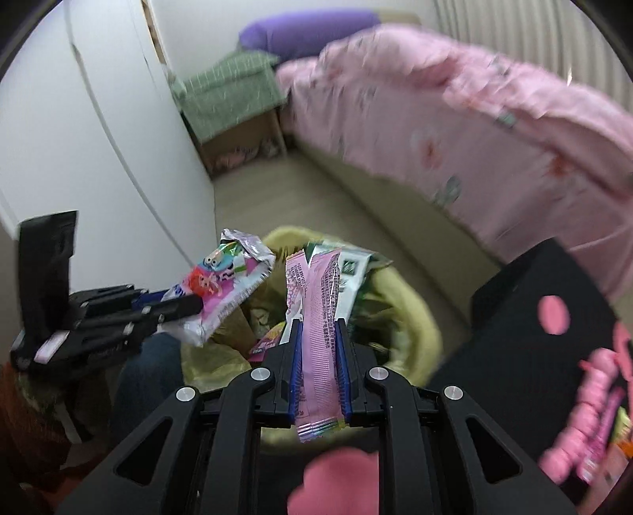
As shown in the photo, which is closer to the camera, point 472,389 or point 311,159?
point 472,389

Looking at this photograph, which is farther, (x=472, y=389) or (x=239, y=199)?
(x=239, y=199)

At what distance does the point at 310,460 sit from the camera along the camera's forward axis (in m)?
0.128

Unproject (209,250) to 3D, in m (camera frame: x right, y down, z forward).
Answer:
(-0.463, -0.069, 0.988)

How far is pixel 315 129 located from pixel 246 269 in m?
1.132

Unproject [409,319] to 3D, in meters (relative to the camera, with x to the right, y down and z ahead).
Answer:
(0.075, 0.043, 0.186)

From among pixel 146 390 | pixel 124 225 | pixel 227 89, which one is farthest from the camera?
pixel 227 89

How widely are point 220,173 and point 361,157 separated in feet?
4.357

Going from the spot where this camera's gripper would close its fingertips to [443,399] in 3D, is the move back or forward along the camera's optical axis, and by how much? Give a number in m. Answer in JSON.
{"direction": "back", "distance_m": 0.070}

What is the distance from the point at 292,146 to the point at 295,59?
0.687m

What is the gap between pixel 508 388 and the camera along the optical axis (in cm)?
12.3

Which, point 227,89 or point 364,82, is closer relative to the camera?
point 364,82

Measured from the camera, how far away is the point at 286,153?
1.632m

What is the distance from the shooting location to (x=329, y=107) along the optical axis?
845 millimetres

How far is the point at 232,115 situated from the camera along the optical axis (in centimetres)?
125.6

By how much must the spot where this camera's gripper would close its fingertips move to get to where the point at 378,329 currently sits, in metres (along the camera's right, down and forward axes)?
(0.057, 0.022, 0.090)

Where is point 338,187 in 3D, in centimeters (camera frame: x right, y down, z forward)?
(11.2, -40.3, 121.3)

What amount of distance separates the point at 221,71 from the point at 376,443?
5.467ft

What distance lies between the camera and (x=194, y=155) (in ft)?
4.221

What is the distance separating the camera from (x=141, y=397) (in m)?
0.212

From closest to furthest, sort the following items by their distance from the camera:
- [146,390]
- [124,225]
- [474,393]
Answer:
[474,393] → [146,390] → [124,225]

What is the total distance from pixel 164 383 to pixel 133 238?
0.337 metres

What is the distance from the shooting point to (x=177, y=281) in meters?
0.573

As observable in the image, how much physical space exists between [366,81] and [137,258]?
2.442 ft

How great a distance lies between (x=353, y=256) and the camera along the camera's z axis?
0.723 ft

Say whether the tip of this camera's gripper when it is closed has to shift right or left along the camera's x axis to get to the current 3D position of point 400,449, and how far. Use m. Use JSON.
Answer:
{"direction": "right", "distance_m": 0.019}

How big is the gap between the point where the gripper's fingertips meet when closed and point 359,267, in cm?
9.8
